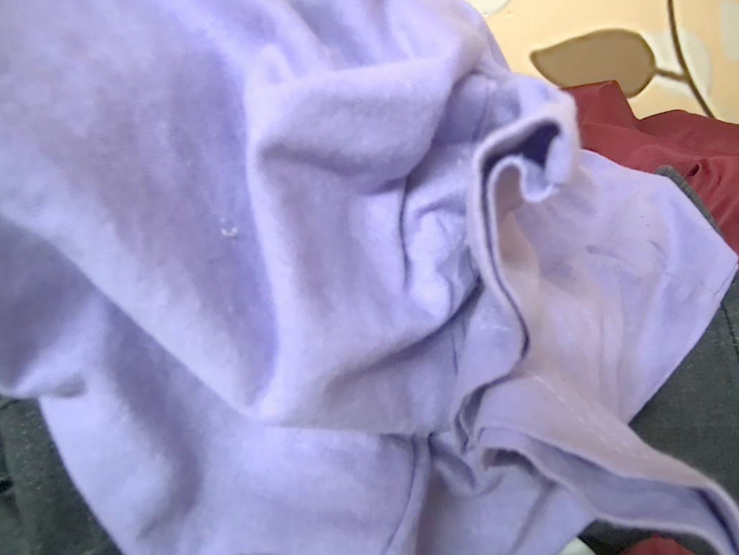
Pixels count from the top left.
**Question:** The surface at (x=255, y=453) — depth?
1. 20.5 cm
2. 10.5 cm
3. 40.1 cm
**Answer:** 2

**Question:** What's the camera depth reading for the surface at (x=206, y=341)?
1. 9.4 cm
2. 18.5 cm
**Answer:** 1

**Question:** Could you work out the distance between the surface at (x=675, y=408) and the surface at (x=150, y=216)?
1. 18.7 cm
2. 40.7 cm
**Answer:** 1

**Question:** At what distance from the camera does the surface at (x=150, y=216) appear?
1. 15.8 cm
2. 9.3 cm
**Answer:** 2

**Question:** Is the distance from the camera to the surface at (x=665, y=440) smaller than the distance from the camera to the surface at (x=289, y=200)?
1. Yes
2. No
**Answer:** 2

